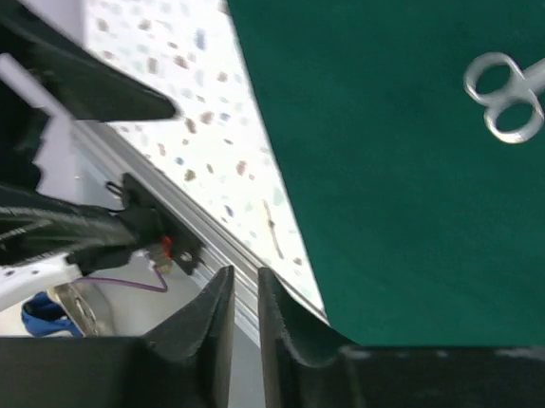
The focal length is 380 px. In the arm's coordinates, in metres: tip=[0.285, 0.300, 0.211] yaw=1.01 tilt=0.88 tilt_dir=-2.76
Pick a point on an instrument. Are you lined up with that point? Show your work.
Instrument: pixel (524, 84)
Where the gripper would land if lowered vertically: (429, 180)
Gap right in the image ≈ 0.045 m
Gap up in the image ≈ 0.070 m
Image right, in the arm's axes = (cos(yaw), sin(yaw)) = (cos(1.01), sin(1.01)) = (0.532, 0.847)
Image up, in the arm's axes = (-sin(yaw), cos(yaw)) = (-0.847, 0.532)
Move = gap right * image right + gap up * image up = 0.045 * (0.532, 0.847) + 0.070 * (-0.847, 0.532) = (-0.035, 0.075) m
Goal = tip + move = (0.285, 0.300) + (-0.035, 0.075) = (0.250, 0.375) m
Distance to move = sqrt((-0.035)^2 + 0.075^2) = 0.083 m
Lined up (within 0.02 m)? 0.083 >= 0.02, so no
